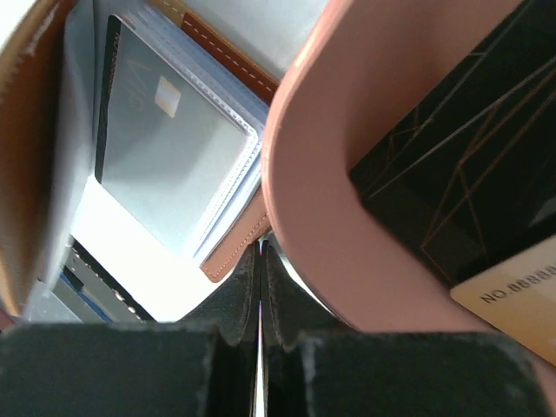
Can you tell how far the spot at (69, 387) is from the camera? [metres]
0.029
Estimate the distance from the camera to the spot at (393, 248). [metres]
0.090
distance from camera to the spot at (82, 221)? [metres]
0.232
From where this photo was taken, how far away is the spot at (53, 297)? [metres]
0.356
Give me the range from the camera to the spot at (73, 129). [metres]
0.125
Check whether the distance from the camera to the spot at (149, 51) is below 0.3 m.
Yes
